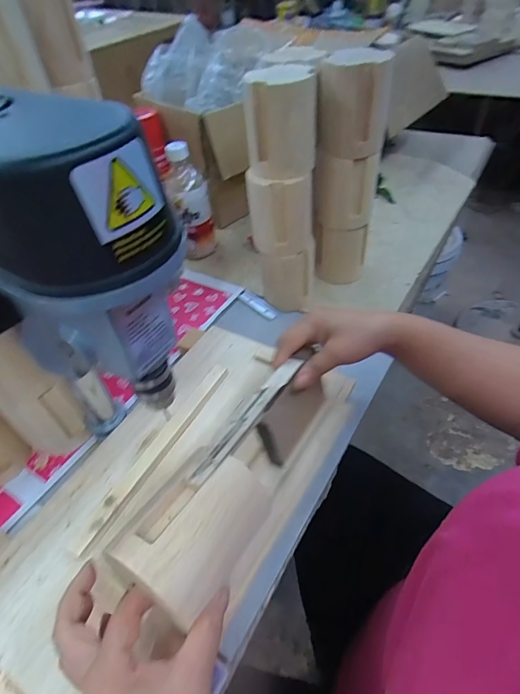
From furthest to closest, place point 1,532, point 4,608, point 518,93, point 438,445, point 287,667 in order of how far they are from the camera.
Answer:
point 518,93
point 438,445
point 287,667
point 1,532
point 4,608

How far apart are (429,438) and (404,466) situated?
12.6cm

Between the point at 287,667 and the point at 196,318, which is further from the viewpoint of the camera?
the point at 287,667

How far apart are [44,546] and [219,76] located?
2.427ft

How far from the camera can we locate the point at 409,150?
109.7cm

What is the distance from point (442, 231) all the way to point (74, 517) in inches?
29.65

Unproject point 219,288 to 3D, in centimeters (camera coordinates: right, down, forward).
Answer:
(-6.8, -9.7, 65.9)

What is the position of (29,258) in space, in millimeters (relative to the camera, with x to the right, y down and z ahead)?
(-101, -39, 174)

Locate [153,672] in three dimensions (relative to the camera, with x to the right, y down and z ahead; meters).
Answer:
(-0.061, 0.185, 0.225)

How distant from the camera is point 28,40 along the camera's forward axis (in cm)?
38.9

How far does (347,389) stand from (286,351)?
0.370ft

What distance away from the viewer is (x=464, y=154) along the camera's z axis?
1068 mm

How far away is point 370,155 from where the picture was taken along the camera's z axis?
0.497 m

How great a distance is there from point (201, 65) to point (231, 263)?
16.08 inches

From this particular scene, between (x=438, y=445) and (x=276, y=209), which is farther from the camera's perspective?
(x=438, y=445)

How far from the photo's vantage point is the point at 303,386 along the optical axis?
0.366m

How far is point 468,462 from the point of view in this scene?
1.133 meters

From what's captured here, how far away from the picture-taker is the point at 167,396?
306 mm

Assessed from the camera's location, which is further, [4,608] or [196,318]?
[196,318]

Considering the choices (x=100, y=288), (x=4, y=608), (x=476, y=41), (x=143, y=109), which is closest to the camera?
(x=100, y=288)

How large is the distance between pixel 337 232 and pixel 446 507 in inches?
16.09

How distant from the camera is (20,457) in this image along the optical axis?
0.448 metres

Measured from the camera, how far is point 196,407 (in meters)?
0.457
